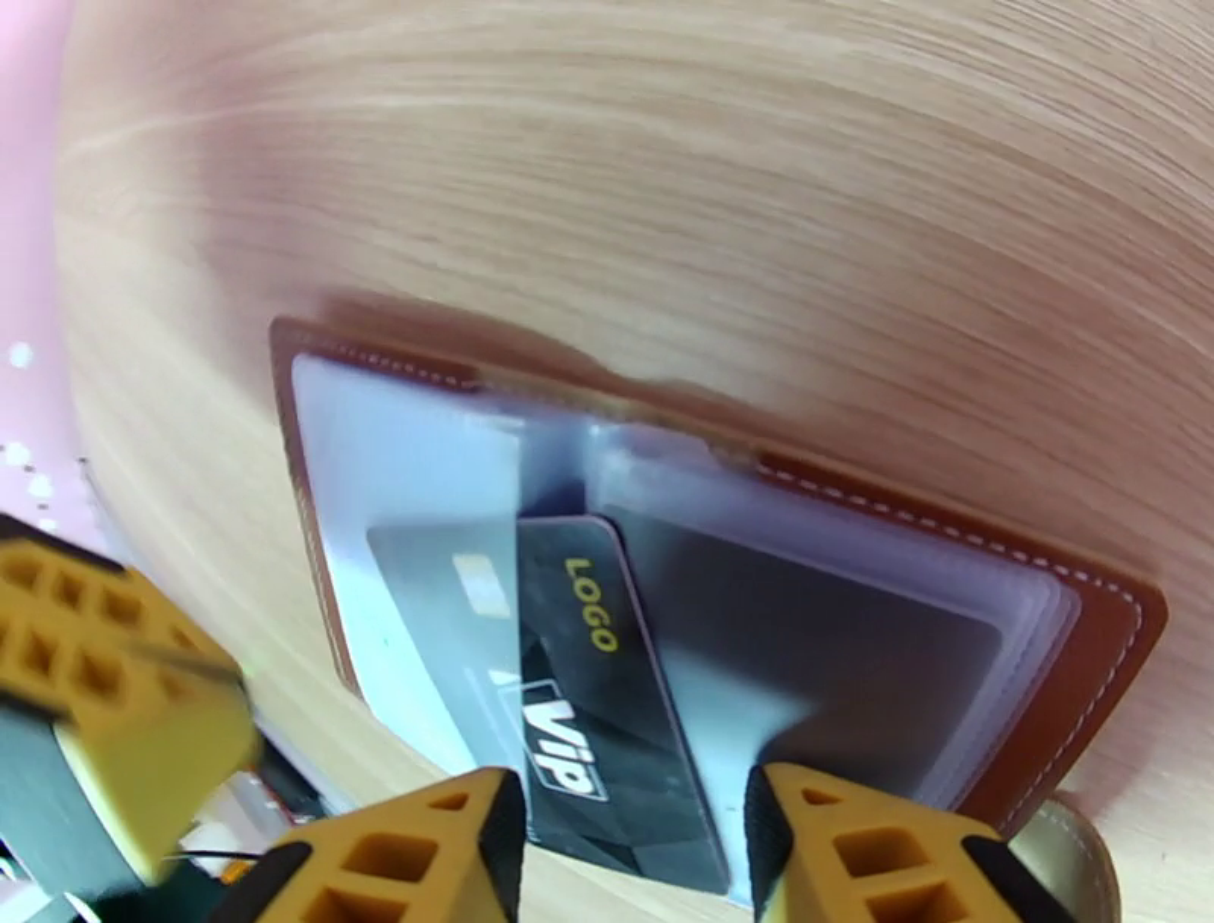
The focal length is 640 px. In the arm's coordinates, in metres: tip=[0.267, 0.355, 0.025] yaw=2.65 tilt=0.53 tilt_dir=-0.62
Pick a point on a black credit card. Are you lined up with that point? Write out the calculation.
Black credit card: pixel (554, 689)
Going straight down, the gripper lands at: (668, 758)
Offset right in the image ≈ -0.021 m
Offset up in the image ≈ 0.007 m
Image right, in the arm's axes = (cos(yaw), sin(yaw)) = (cos(2.65), sin(2.65)) = (-0.882, 0.472)
Image up, in the arm's axes = (-sin(yaw), cos(yaw)) = (-0.472, -0.882)
Move = offset right · image right + offset up · image up = -0.021 · (-0.882, 0.472) + 0.007 · (-0.472, -0.882) = (0.015, -0.016) m
Goal = tip + move = (0.267, 0.355) + (0.015, -0.016) = (0.282, 0.339) m
Length of the move = √(0.015² + (-0.016)²) = 0.022 m
Lined up (within 0.02 m)? 0.022 ≥ 0.02, so no
